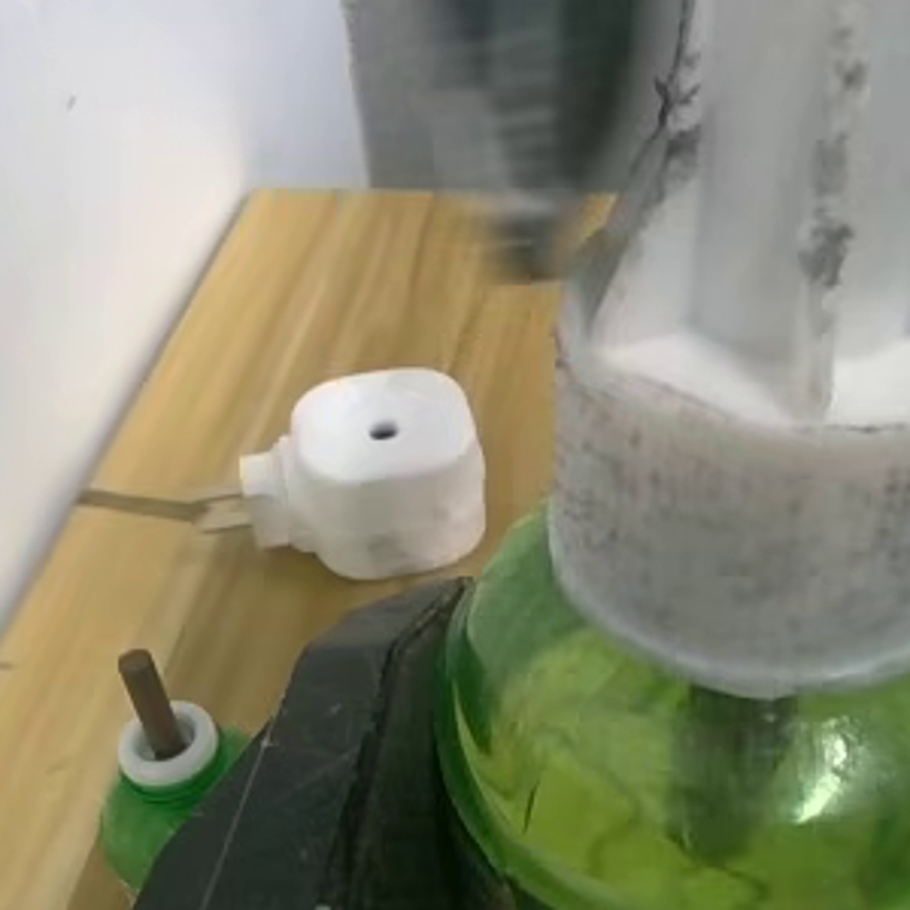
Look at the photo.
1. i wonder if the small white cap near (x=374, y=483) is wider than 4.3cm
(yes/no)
yes
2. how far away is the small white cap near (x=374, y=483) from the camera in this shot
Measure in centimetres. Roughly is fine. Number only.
33
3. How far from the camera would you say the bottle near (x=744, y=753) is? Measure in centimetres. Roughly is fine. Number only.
7
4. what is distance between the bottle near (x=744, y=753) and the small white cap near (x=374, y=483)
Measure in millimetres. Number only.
273
